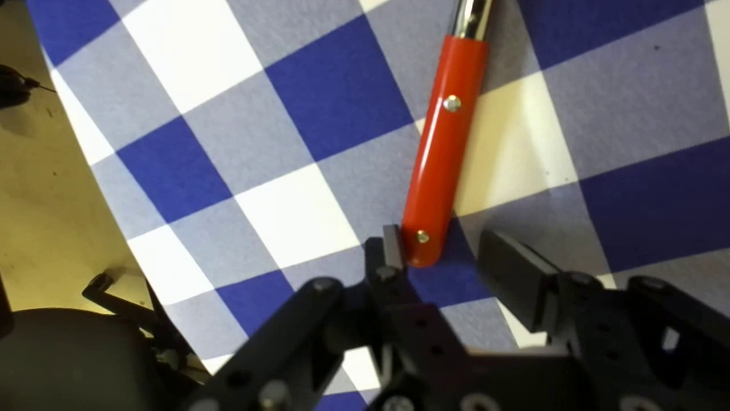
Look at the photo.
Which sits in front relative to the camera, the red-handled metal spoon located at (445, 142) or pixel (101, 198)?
the red-handled metal spoon located at (445, 142)
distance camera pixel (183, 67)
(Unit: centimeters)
approximately 16.9 centimeters
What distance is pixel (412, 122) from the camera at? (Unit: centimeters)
approximately 15.7 centimeters
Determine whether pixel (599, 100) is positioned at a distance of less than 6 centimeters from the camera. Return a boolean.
false
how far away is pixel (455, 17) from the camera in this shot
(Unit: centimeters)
approximately 13.3 centimeters
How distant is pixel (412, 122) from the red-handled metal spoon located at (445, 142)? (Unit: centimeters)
approximately 1.7 centimeters
